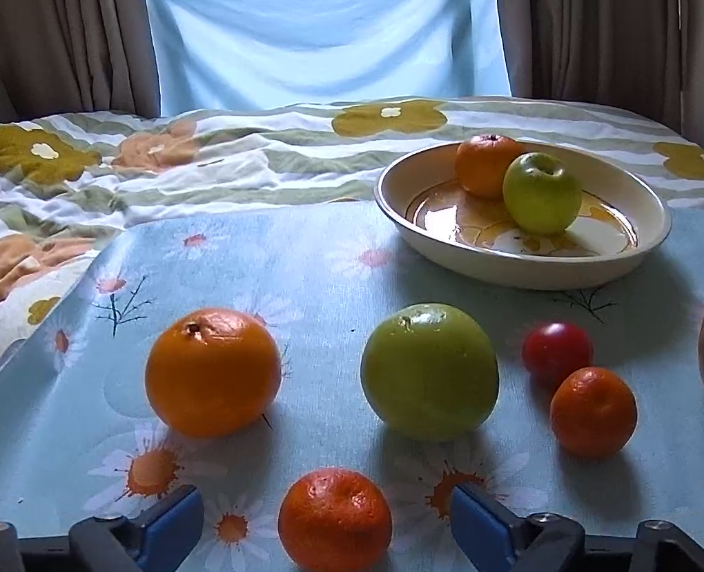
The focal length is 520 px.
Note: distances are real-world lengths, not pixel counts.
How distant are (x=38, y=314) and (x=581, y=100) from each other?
151.1cm

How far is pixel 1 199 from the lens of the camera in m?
0.95

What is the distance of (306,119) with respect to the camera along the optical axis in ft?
3.85

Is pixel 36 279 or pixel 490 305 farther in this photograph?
pixel 36 279

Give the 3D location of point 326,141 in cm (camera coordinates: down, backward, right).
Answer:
(-31.4, -108.3, -5.1)

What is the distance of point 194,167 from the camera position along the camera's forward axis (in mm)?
1113

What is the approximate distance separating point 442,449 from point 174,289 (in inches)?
8.27

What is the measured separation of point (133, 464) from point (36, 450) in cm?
6.3

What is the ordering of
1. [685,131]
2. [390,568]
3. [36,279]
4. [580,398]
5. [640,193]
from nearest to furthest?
[390,568], [580,398], [640,193], [36,279], [685,131]

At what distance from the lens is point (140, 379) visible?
0.26 meters

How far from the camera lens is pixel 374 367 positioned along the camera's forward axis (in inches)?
7.54

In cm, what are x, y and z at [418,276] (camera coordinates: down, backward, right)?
(-0.6, -30.9, 4.0)

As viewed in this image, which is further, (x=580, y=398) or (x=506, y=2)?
(x=506, y=2)

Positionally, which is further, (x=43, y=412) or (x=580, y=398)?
(x=43, y=412)

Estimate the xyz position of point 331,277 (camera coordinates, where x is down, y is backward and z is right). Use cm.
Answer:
(-0.6, -31.8, -1.2)

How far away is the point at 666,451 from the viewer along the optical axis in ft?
0.60

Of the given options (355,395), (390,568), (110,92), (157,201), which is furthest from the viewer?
(110,92)

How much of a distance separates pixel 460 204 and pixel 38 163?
1.09 meters

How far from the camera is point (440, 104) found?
1.19 metres

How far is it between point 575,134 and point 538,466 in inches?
40.99

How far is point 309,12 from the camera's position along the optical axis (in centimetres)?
146.0

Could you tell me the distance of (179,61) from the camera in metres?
1.55

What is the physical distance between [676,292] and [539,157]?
0.398ft
